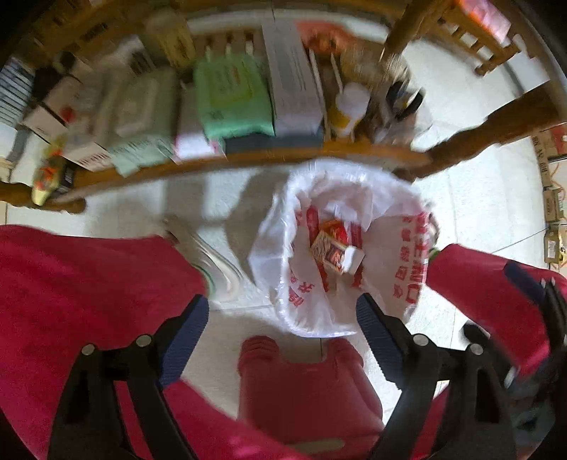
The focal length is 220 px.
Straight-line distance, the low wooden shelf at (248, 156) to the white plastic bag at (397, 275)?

about 13 inches

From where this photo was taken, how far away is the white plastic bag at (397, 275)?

about 13 inches

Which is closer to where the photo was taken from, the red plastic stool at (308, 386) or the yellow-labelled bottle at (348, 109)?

the yellow-labelled bottle

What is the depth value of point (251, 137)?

about 12 inches

